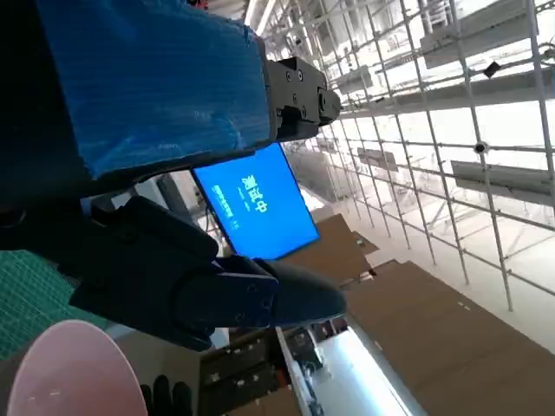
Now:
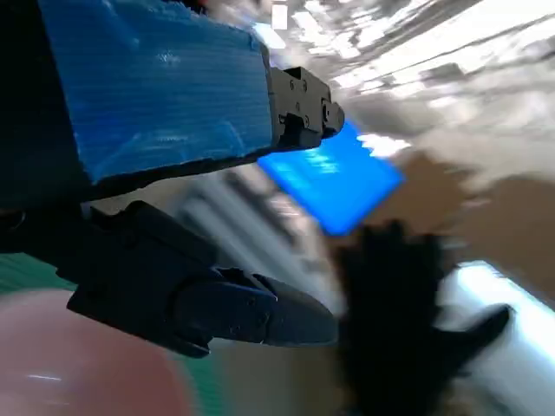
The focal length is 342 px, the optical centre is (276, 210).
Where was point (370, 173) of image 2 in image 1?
[296, 223]
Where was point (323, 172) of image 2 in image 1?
[256, 208]
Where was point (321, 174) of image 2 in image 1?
[254, 210]
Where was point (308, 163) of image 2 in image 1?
[244, 195]
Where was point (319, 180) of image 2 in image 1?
[250, 216]
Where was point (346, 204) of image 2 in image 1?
[266, 244]
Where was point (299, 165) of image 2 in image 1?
[236, 195]
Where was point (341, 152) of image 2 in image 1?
[277, 195]
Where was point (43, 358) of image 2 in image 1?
out of view
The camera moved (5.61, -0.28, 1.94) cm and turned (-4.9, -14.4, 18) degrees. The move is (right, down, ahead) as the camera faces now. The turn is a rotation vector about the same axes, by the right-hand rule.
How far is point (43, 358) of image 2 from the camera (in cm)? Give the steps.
Same point in image 1: out of view, so can't triangulate
Depth ≈ 29.2 cm
